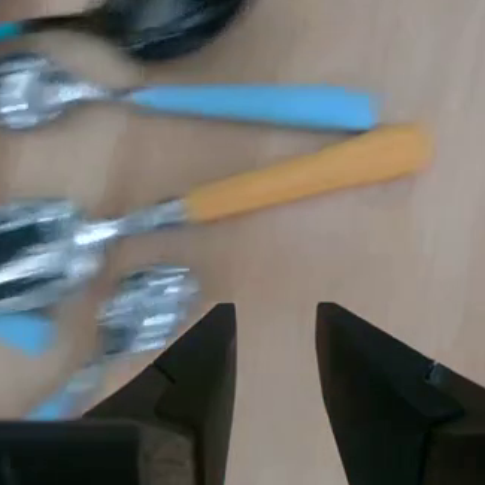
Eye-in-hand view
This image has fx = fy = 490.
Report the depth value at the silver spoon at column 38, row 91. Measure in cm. Estimated at 18.0 centimetres.
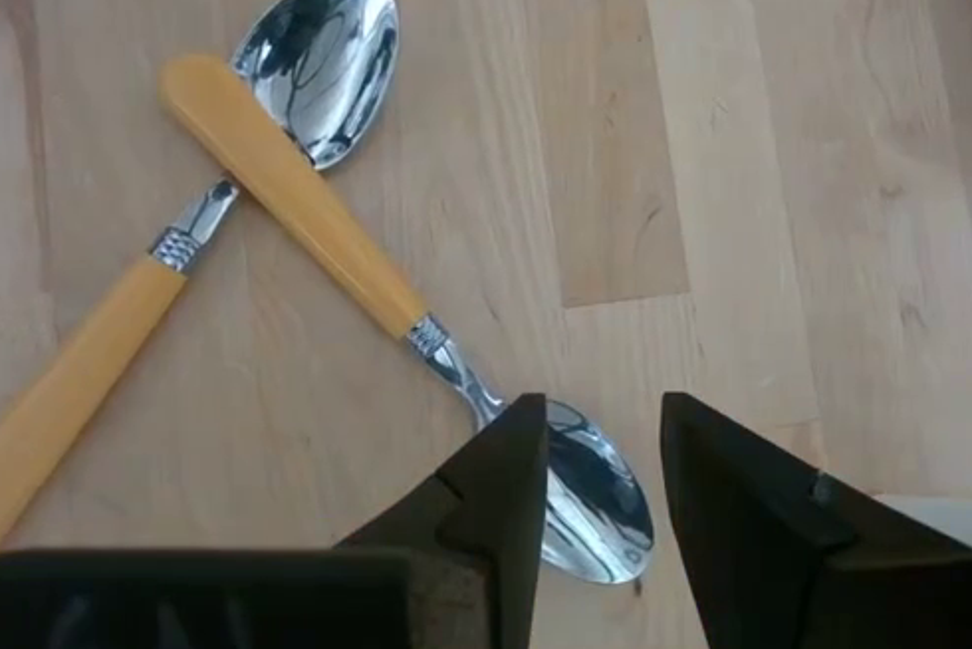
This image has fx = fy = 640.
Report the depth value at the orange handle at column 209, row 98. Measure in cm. Estimated at 17.2 centimetres.
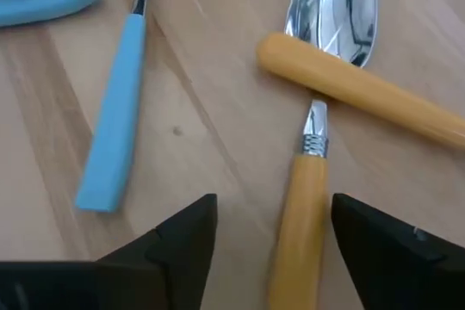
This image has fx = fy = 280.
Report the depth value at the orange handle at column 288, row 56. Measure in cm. Estimated at 11.9 centimetres.
